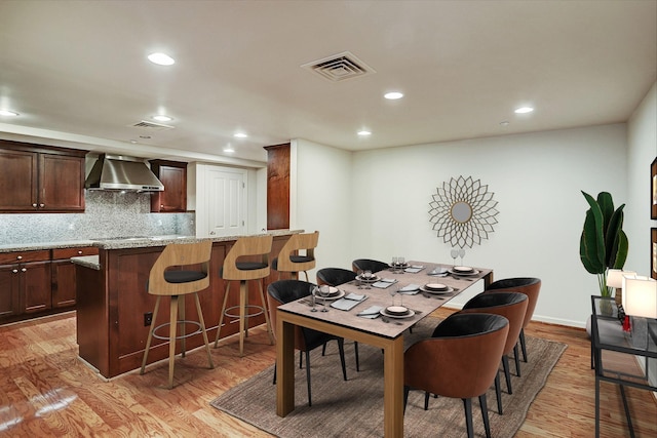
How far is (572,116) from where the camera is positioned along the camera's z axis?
12.1 feet

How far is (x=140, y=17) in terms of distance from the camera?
5.86ft

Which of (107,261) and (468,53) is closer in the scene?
(468,53)

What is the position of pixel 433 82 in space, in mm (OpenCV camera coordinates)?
(811, -1052, 2707)

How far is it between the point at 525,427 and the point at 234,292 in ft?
9.42

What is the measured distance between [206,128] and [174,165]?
2489mm

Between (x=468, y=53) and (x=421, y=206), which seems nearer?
(x=468, y=53)

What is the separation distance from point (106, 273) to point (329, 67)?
95.0 inches

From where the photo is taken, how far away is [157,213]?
641cm

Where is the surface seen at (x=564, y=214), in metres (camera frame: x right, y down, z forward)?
(2.90, -0.05, 4.32)

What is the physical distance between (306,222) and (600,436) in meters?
3.71

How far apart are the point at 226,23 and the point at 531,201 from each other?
4210 millimetres

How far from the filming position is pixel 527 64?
2377mm

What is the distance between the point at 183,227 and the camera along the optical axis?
673 cm

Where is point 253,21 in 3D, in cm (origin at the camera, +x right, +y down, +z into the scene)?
(-39, -103, 183)

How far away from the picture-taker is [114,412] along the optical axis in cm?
244

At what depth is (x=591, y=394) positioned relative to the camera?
2688 mm

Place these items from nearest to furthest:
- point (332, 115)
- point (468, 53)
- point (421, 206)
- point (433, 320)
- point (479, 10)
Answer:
point (479, 10), point (468, 53), point (332, 115), point (433, 320), point (421, 206)

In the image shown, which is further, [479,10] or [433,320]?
[433,320]

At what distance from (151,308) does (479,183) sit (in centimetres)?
430

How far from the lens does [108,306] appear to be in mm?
2918

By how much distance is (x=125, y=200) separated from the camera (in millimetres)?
5926

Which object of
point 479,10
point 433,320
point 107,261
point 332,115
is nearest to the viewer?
point 479,10
